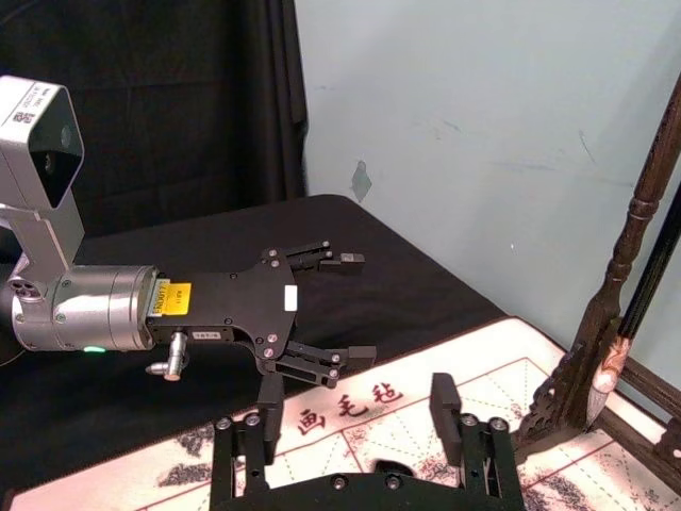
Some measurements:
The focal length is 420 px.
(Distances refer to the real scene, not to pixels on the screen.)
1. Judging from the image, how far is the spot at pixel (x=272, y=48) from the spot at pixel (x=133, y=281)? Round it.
about 70 cm
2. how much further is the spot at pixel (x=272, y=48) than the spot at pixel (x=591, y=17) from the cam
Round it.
about 48 cm
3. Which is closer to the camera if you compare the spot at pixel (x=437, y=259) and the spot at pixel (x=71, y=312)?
the spot at pixel (x=71, y=312)
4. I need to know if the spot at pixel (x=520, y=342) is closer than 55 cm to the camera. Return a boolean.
true
